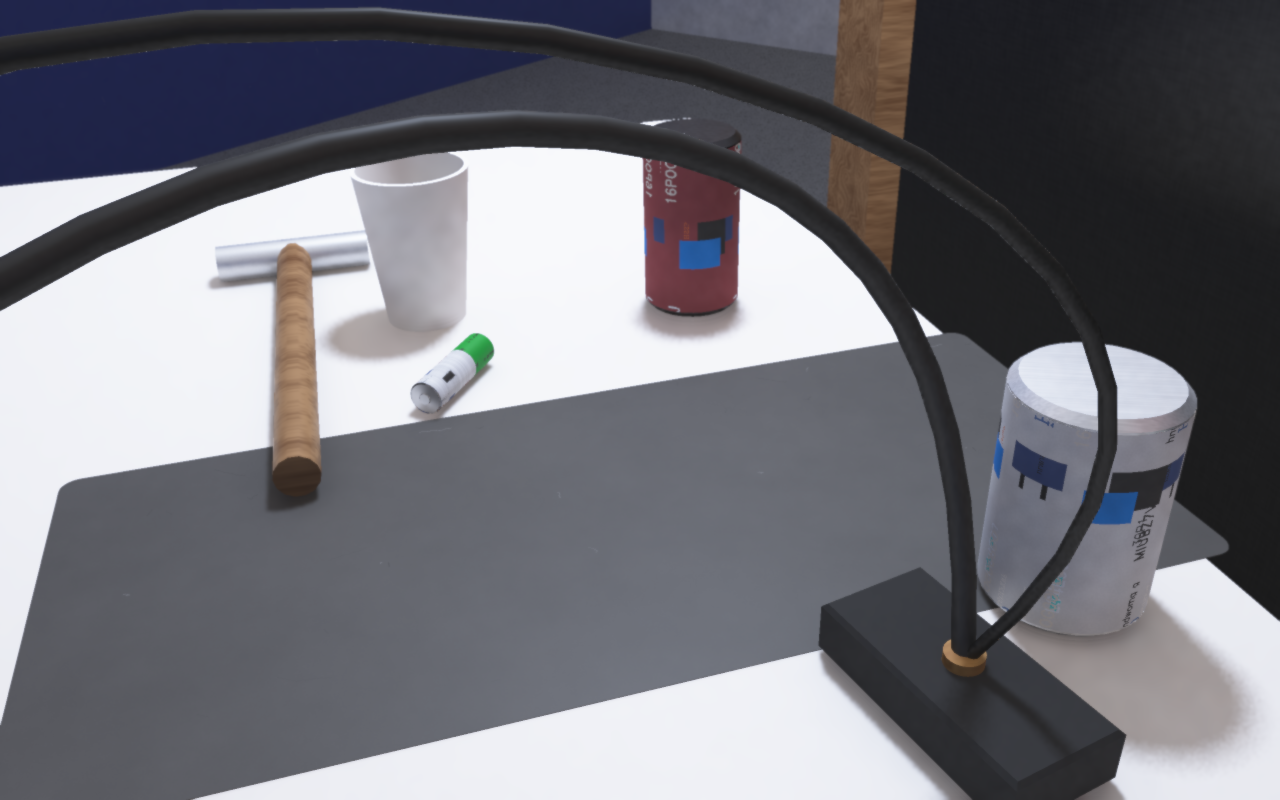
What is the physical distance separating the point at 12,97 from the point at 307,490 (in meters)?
2.799

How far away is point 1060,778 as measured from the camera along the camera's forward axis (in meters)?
0.404

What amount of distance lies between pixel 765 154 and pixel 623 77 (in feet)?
3.333

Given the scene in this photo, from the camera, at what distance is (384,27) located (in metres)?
0.200

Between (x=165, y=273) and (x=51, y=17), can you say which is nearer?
(x=165, y=273)

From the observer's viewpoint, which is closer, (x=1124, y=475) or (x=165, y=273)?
(x=1124, y=475)

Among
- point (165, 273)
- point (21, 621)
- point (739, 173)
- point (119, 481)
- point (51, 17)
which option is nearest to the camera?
point (739, 173)

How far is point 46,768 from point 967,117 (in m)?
1.021

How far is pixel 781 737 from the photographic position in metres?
0.449

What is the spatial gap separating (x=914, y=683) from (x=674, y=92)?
11.829 feet

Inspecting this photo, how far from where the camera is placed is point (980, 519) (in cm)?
57.2

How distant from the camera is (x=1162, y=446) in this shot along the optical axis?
1.460ft

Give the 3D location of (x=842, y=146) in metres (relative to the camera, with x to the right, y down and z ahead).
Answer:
(0.284, -0.356, 1.596)

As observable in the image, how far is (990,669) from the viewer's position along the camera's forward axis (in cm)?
44.2

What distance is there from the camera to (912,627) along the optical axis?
1.522ft

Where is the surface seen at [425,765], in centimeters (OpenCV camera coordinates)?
(-8.3, 14.2, 44.0)

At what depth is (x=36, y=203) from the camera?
3.350 ft

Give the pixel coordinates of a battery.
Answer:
[452,373]
